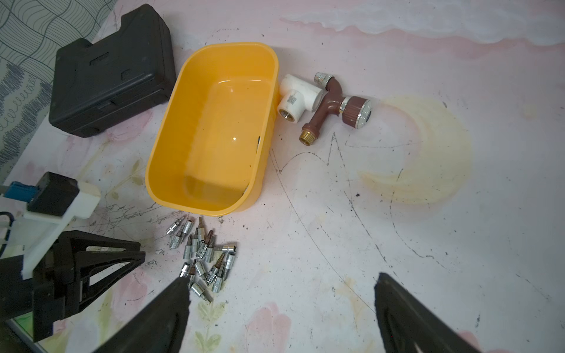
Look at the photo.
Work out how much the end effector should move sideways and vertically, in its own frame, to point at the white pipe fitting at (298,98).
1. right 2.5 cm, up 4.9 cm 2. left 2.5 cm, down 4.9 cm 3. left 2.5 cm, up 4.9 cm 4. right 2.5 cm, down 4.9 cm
1
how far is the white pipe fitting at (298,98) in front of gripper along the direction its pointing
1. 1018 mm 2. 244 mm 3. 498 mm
2
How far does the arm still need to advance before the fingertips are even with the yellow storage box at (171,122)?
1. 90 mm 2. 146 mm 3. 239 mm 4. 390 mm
3
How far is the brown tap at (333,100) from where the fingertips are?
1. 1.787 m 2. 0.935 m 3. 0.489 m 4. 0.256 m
4
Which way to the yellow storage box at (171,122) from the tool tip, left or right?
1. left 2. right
1
